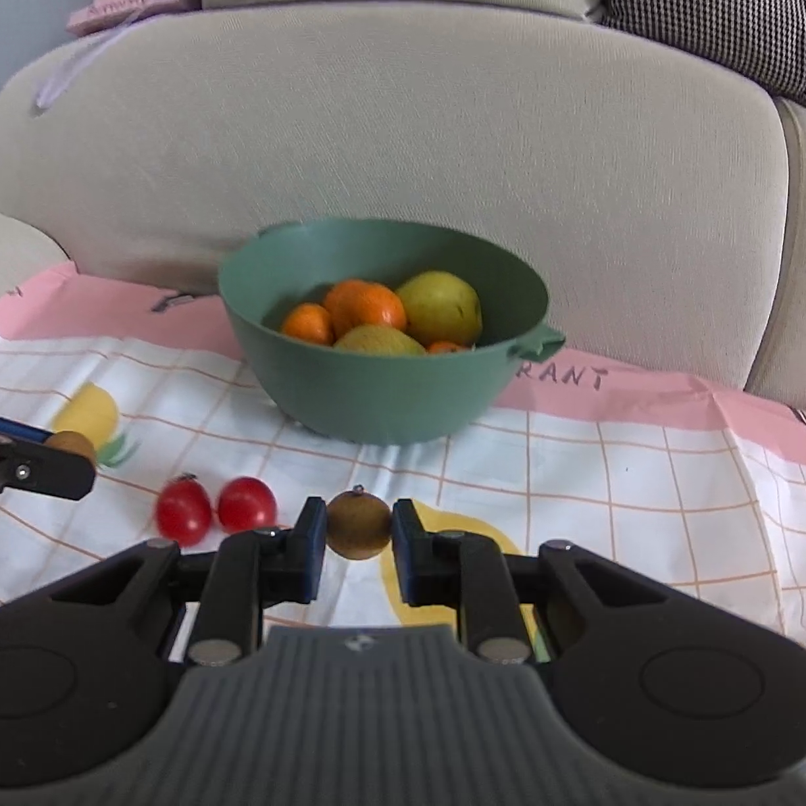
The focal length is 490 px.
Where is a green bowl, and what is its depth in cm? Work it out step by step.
Pixel: (388, 399)
Endpoints: (232, 326), (563, 340)
Span in pixels = sqrt((563 - 232)^2 + (340 - 326)^2) = 331 px
Actual span ≈ 16.7 cm
Distance from the camera = focal length * actual span / span in pixels = 490 * 16.7 / 331 = 24.7 cm
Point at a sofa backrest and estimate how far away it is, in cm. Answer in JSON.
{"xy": [368, 135], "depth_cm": 36.5}
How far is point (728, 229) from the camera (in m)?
0.32
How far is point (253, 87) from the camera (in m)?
0.37
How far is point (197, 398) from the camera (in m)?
0.31
